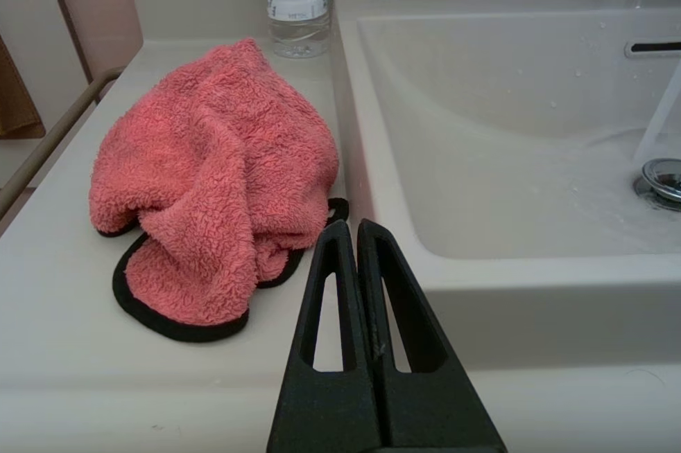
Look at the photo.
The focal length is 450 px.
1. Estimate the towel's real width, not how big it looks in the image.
Approximately 14.3 centimeters.
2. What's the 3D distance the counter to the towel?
approx 11.9 centimeters
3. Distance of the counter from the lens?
Close to 20.8 centimeters.
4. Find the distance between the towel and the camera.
The depth is 21.0 centimeters.
